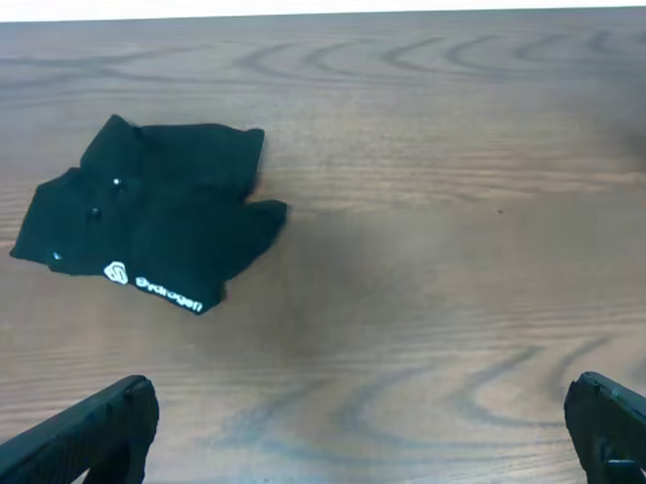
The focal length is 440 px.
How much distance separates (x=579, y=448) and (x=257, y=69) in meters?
0.600

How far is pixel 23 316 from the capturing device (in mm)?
449

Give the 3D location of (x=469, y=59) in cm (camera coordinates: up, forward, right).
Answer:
(26.4, 61.5, 21.2)

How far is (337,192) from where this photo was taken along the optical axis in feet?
1.685

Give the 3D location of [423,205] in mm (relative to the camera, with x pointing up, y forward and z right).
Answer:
(44, 507, 119)

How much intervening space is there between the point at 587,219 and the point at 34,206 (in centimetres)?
59.1

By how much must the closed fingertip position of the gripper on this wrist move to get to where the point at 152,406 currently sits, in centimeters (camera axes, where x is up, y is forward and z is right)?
(-0.2, 0.3, -4.5)

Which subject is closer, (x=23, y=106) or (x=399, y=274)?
(x=399, y=274)

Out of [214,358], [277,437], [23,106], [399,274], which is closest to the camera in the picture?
[277,437]

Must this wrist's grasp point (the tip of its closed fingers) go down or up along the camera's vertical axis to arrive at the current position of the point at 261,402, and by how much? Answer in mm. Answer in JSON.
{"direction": "down", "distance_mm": 116}

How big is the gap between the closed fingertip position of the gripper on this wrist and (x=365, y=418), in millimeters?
338

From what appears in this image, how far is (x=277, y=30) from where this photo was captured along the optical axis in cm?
63.5

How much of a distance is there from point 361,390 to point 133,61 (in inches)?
20.27

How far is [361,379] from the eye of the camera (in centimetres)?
42.0

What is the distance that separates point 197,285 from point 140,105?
0.284 metres

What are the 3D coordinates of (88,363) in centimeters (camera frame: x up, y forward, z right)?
(-11.4, 42.9, -21.9)

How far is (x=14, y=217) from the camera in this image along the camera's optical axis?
0.498 m

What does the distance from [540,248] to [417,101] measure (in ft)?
0.821

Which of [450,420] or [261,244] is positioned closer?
[450,420]

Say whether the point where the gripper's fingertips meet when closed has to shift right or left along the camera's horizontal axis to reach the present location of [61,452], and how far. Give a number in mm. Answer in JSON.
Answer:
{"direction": "left", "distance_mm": 48}

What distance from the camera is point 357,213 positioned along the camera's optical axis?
0.502 meters

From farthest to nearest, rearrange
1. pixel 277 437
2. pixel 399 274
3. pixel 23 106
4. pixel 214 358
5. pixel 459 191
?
pixel 23 106 → pixel 459 191 → pixel 399 274 → pixel 214 358 → pixel 277 437

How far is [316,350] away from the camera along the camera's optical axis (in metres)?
0.434

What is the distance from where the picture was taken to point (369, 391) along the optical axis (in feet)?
1.364

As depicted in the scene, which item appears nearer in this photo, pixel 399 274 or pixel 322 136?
pixel 399 274

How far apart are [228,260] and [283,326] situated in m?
0.085

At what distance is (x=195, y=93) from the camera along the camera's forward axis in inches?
22.84
